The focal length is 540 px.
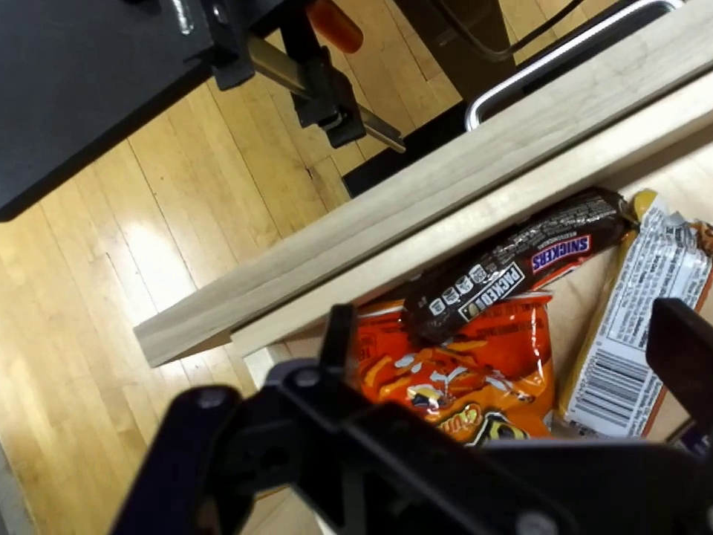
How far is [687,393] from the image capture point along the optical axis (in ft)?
0.44

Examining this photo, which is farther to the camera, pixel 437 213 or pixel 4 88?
pixel 4 88

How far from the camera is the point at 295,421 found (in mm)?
111

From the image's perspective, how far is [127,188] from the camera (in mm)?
1317

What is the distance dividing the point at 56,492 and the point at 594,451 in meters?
1.56

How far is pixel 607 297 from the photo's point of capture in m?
0.25

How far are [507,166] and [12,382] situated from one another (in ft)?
5.09

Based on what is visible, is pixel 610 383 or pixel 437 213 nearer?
pixel 437 213

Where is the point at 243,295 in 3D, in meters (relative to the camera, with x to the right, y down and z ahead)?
(-0.046, 0.011, 0.227)

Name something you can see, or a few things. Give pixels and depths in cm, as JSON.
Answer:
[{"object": "drawer", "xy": [471, 171], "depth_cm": 19.3}]

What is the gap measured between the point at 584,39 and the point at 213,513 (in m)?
0.24

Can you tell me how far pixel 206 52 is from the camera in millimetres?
207

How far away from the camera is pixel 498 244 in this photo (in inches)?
10.14

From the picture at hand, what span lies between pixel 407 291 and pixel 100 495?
1.31 m

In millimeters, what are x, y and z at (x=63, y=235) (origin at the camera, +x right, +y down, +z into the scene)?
(-703, -78, 1378)

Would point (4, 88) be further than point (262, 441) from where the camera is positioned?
Yes

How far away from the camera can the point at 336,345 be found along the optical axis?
0.13 m

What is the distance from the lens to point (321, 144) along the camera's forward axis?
1134 millimetres
